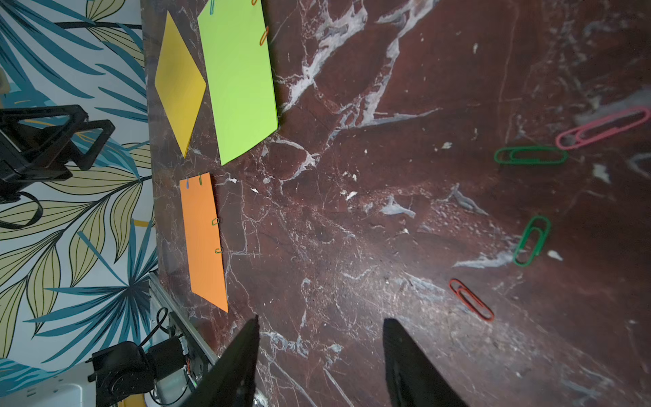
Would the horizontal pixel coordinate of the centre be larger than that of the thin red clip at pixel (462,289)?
No

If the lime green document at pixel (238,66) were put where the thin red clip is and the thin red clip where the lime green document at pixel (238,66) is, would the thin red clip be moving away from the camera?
Yes

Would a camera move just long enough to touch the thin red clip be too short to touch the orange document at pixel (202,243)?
Yes

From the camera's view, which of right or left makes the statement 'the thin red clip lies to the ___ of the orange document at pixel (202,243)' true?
Right

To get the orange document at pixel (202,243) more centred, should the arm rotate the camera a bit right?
No

